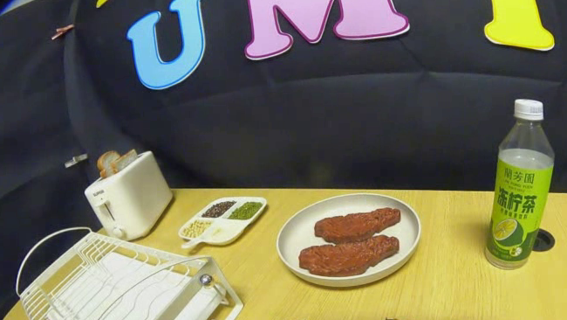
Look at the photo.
> Is the plate at x=304, y=237 further away from the camera than the wooden table at x=477, y=302? True or false?
true
> is point x=445, y=7 behind point x=166, y=25 depth-wise
True or false?
false
> What's the as-the-crow-flies distance from the plate at x=304, y=237 to the wooden table at x=477, y=302? Tell me briefly.
Just about 26.0 cm.
> Which is at less depth: point x=363, y=315 or point x=420, y=114? Answer in a sentence.
I'd say point x=363, y=315.
